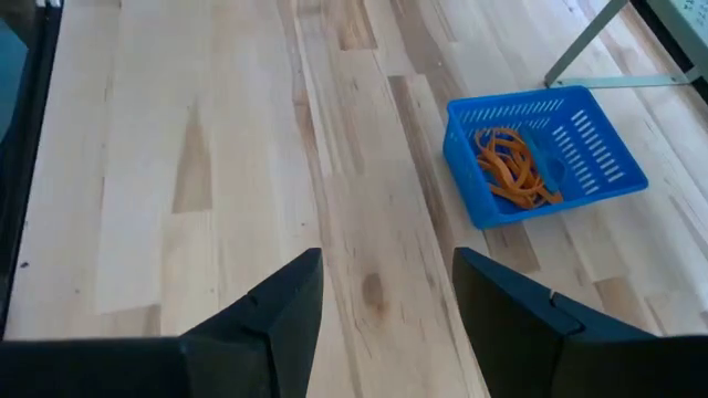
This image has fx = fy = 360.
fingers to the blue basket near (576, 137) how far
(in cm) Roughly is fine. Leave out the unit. 33
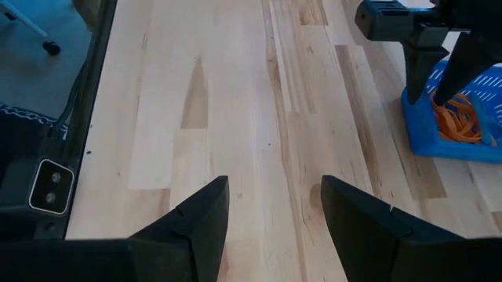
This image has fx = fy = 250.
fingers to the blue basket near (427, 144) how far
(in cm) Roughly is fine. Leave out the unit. 24
